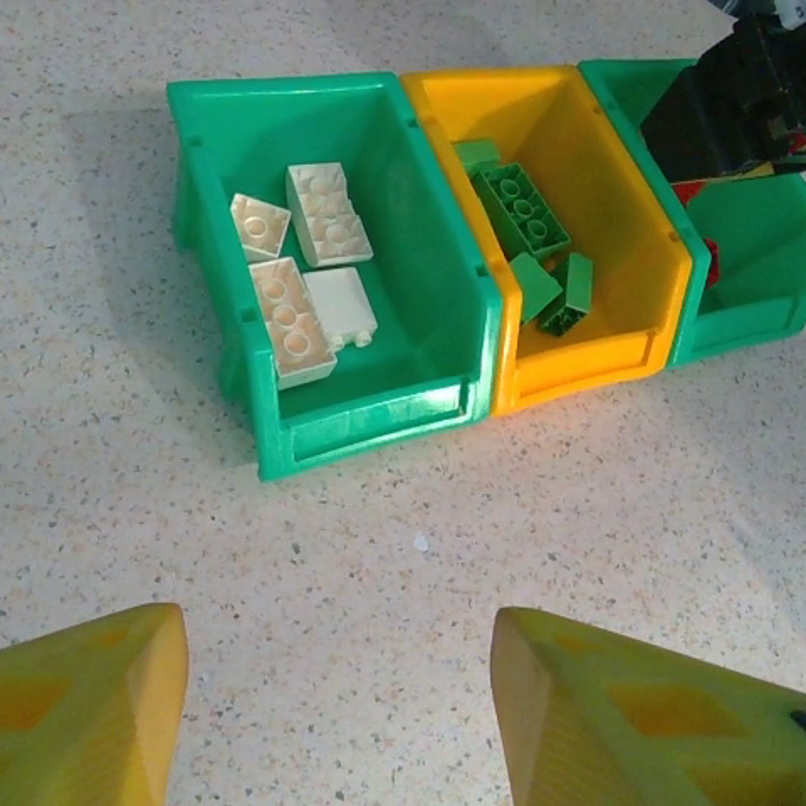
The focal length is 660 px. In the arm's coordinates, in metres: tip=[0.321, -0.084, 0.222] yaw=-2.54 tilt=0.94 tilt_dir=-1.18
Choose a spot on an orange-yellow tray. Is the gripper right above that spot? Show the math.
Orange-yellow tray: at (581, 360)
Spot straight below the gripper: (207, 687)
Offset right in the picture ≈ 0.175 m
Offset up in the picture ≈ 0.156 m
Picture right, in the arm's axes = (cos(yaw), sin(yaw)) = (cos(-2.54), sin(-2.54)) = (-0.824, -0.566)
Picture up, in the arm's axes = (-sin(yaw), cos(yaw)) = (0.566, -0.824)
Move = offset right × picture right + offset up × picture up = 0.175 × (-0.824, -0.566) + 0.156 × (0.566, -0.824) = (-0.056, -0.228) m
Goal = tip + move = (0.321, -0.084) + (-0.056, -0.228) = (0.265, -0.312) m
Length of the move = √((-0.056)² + (-0.228)²) = 0.235 m
Lined up (within 0.02 m)? 0.235 ≥ 0.02, so no
